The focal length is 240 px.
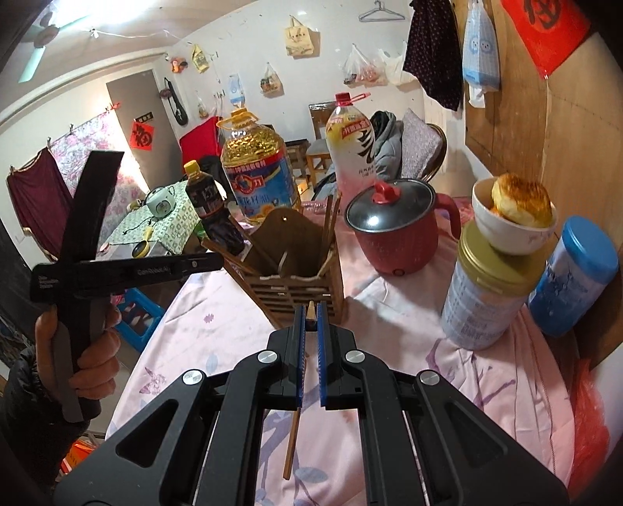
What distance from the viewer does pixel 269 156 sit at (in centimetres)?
50.5

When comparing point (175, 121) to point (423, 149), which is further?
point (175, 121)

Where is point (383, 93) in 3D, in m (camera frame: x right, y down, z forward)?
(0.688, -1.511, 1.892)

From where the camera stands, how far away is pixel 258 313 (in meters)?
0.454

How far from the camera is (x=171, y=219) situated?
1522mm

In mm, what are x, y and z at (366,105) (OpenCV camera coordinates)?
(536, -1429, 2031)

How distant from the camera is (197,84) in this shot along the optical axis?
2.120 m

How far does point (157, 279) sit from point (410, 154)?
3.331 ft

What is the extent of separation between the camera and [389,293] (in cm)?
42.1

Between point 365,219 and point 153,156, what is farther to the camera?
point 153,156

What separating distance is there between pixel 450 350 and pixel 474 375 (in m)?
0.062

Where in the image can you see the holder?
[296, 287]

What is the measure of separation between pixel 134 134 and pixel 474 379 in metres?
3.211

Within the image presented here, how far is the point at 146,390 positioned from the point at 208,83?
297.0 centimetres

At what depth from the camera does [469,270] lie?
0.237m

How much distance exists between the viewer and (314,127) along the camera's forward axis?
2316 millimetres

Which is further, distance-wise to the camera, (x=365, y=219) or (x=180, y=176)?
(x=180, y=176)

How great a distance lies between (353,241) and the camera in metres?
0.538
